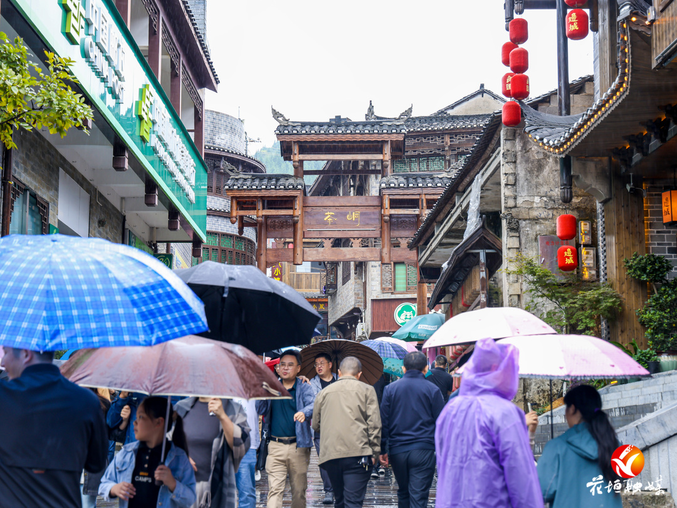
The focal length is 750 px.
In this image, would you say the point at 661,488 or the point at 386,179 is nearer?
the point at 661,488

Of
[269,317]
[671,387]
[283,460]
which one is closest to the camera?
[269,317]

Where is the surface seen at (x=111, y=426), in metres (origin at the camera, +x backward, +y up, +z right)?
(-6.57, -1.52, -2.00)

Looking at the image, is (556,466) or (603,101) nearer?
(556,466)

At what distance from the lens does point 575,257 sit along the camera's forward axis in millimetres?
14531

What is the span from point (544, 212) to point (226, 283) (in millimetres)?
10794

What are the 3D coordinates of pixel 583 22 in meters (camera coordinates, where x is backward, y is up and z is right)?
(-14.80, 4.58, 4.86)

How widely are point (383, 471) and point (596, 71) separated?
29.7 ft

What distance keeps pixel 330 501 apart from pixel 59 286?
291 inches

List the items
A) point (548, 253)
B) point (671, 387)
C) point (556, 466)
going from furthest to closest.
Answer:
point (548, 253) → point (671, 387) → point (556, 466)

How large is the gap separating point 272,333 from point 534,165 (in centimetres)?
1033

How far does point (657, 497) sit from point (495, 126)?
32.2 ft

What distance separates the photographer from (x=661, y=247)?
13.1 meters

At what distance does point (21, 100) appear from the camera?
5965mm

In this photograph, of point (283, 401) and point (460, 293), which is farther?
point (460, 293)

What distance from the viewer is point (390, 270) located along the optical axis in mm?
33844

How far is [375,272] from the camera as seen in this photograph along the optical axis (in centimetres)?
3378

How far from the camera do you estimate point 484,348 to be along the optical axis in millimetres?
4355

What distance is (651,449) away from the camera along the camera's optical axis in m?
7.51

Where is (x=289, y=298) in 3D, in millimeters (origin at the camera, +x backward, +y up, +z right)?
(-6301, -378, -410)

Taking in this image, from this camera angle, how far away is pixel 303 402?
26.6 ft

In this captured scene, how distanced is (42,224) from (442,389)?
705 cm

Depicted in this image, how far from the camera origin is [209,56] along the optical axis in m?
20.1
